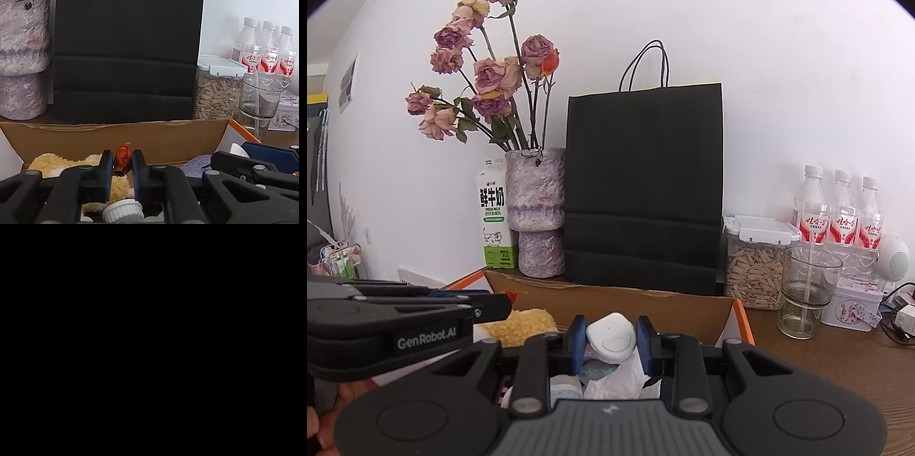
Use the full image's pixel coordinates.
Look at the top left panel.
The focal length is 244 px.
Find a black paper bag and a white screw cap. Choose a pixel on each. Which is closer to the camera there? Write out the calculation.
Black paper bag: pixel (128, 34), depth: about 39.9 cm
White screw cap: pixel (123, 211), depth: about 20.3 cm
Compare the depths: 20.3 < 39.9
Closer: white screw cap
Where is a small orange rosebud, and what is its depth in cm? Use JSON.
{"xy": [123, 160], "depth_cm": 14.0}
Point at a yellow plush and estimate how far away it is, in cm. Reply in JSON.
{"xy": [56, 163], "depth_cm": 21.2}
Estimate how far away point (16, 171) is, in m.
0.28
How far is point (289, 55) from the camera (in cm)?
49.0
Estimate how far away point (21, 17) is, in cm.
37.0
